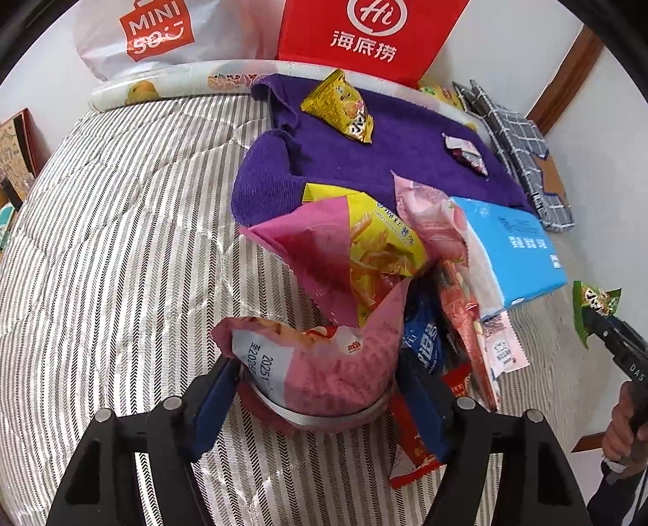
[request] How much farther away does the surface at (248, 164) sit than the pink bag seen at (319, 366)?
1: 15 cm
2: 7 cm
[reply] 2
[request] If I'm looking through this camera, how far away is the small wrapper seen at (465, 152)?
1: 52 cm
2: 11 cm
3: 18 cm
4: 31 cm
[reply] 4
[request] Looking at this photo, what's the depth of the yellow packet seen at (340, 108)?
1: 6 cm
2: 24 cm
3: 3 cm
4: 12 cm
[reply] 2
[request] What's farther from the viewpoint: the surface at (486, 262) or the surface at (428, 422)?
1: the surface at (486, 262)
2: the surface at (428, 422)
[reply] 1
